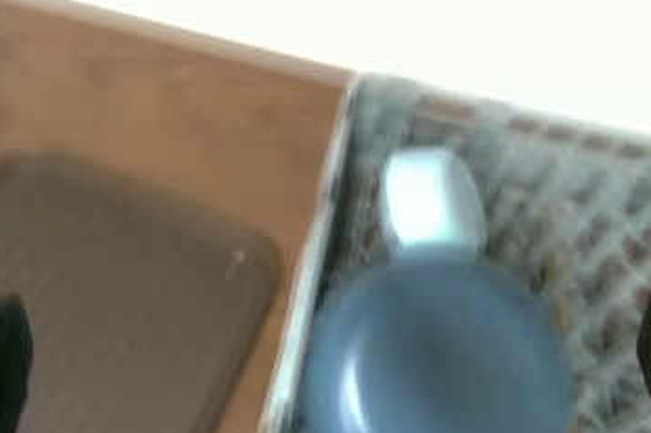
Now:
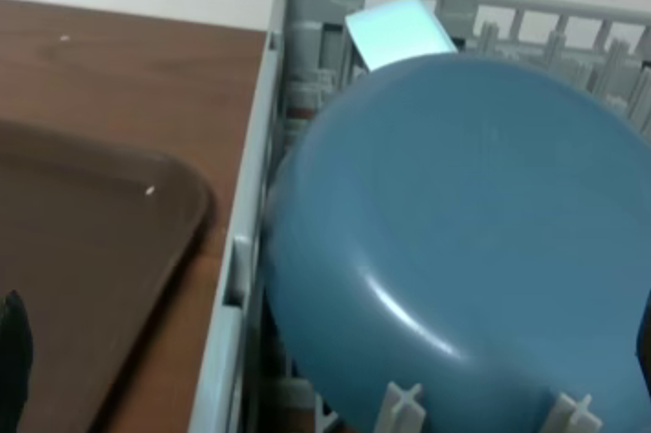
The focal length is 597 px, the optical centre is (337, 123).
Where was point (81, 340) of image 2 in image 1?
[193, 378]
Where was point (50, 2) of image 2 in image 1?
[171, 25]
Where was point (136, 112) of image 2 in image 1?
[233, 170]
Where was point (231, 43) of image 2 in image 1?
[311, 87]
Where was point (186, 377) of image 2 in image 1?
[249, 411]
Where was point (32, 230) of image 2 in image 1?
[164, 285]
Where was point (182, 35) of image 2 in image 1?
[273, 74]
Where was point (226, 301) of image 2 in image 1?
out of view
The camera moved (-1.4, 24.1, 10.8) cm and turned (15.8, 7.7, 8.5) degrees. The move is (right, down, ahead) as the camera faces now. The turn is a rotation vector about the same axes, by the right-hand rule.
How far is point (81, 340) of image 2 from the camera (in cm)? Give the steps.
Match in image 1: (193, 378)
Lens distortion: small
With the camera's turn undone = (193, 378) rotated by (-15.8, -7.7, -8.5) degrees = (131, 655)
Parallax in y = 655 - 340 = 315 px
Pixels from centre = 655 - 123 = 532 px
Depth = (focal length * move down - pixels from centre * move ahead) / parallax = (597 * 24.1 - 532 * 10.8) / 315 = (14387.7 - 5745.6) / 315 = 8642.1 / 315 = 27.4 cm
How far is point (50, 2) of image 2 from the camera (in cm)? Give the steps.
Match in image 1: (171, 25)
Lens distortion: small
With the camera's turn undone = (171, 25) rotated by (-15.8, -7.7, -8.5) degrees = (80, 223)
Parallax in y = 223 - 2 = 221 px
Pixels from centre = 223 - 123 = 100 px
Depth = (focal length * move down - pixels from centre * move ahead) / parallax = (597 * 24.1 - 100 * 10.8) / 221 = (14387.7 - 1080) / 221 = 13307.7 / 221 = 60.2 cm
